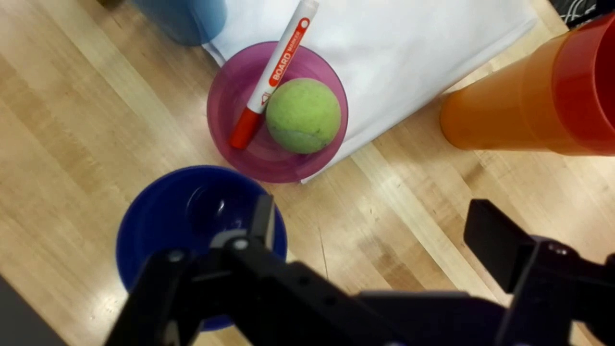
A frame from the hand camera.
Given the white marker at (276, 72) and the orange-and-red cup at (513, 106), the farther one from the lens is the white marker.
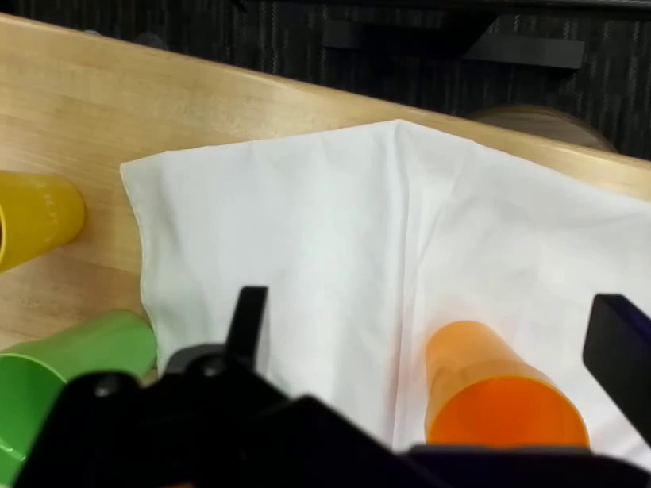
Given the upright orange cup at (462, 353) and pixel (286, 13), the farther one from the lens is pixel (286, 13).
